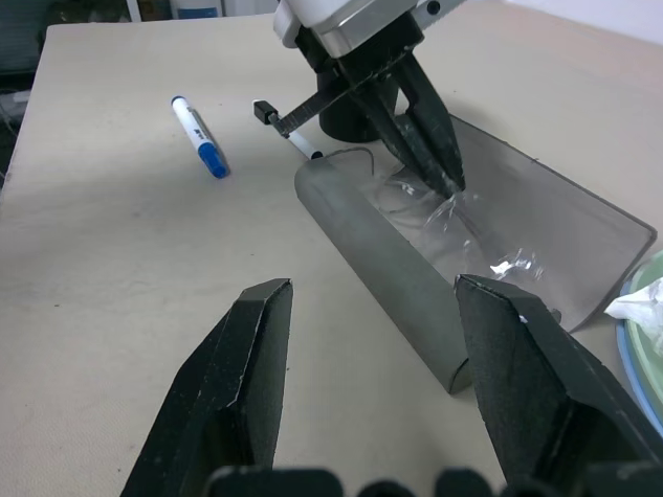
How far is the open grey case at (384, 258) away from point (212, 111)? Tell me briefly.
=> Around 0.244 metres.
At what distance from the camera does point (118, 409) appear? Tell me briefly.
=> Depth: 0.152 metres.
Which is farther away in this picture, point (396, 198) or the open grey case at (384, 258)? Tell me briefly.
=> Probably point (396, 198).
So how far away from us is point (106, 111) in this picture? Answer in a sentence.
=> It's 0.349 metres away.
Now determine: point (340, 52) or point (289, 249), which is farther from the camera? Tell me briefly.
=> Point (289, 249), I'd say.
